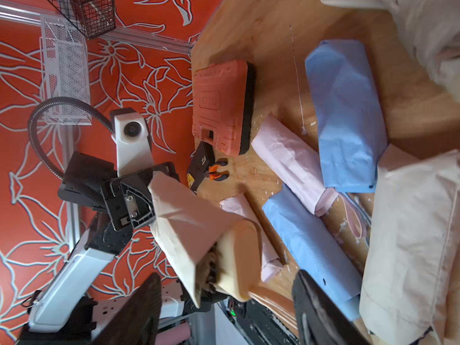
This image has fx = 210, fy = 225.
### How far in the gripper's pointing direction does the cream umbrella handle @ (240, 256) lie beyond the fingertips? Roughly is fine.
~3 cm

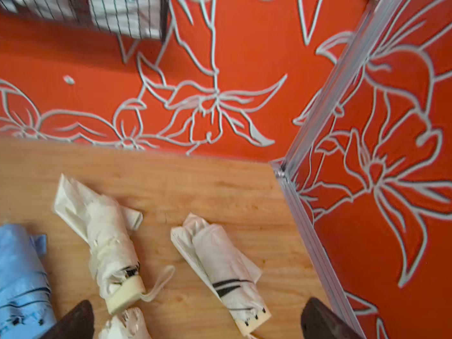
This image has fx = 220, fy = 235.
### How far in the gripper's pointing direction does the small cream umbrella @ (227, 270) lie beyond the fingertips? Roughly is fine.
~19 cm

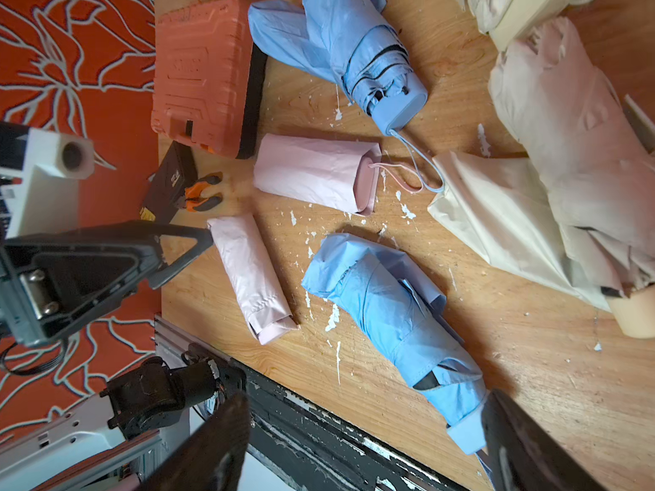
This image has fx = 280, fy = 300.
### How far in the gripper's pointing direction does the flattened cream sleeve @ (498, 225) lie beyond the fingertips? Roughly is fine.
~14 cm

